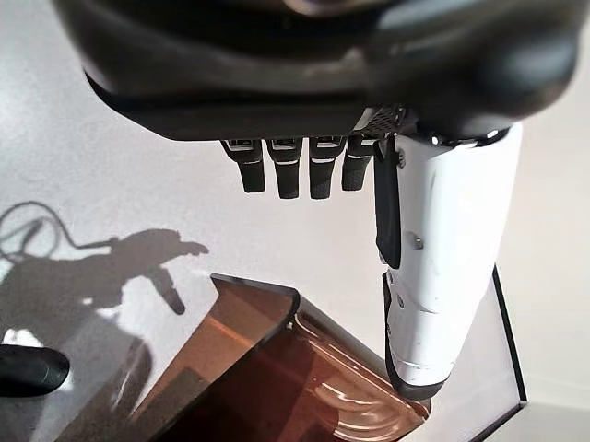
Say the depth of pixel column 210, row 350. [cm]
I'd say 58.9 centimetres.
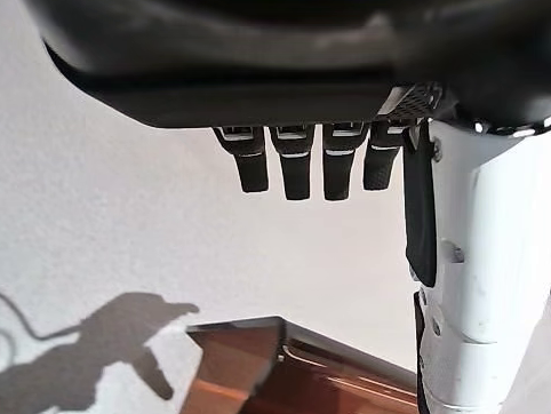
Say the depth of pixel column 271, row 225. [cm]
I'd say 82.6 centimetres.
